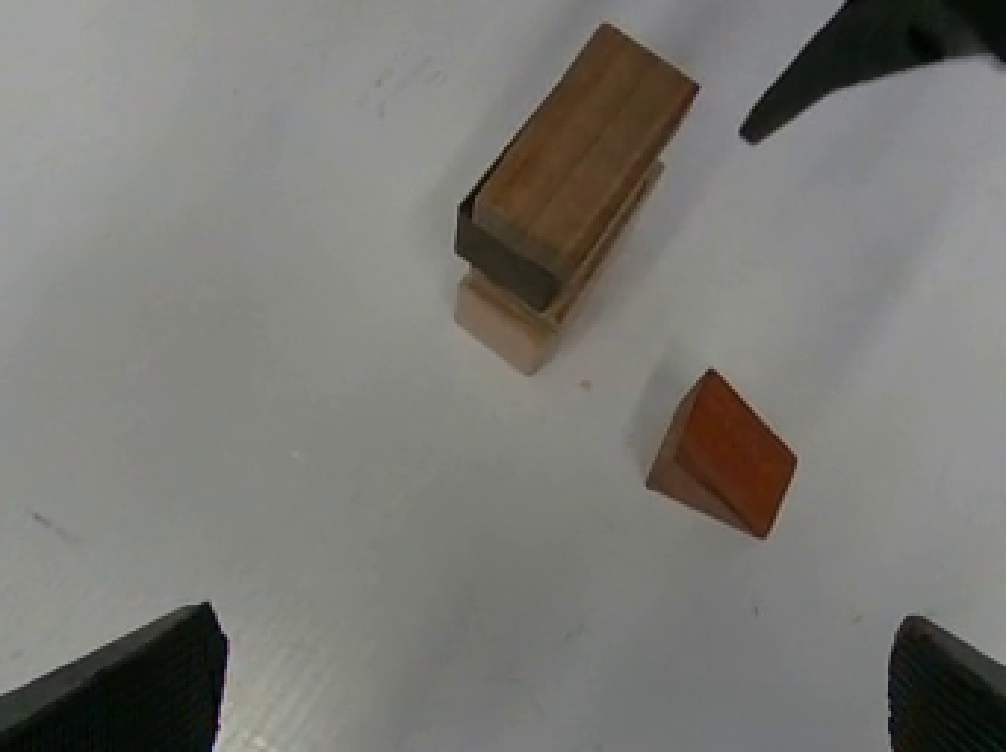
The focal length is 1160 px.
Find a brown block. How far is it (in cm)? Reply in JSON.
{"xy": [727, 467], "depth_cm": 33.8}
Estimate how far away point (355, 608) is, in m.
0.34
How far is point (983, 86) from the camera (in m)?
0.41
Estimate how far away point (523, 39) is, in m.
0.38
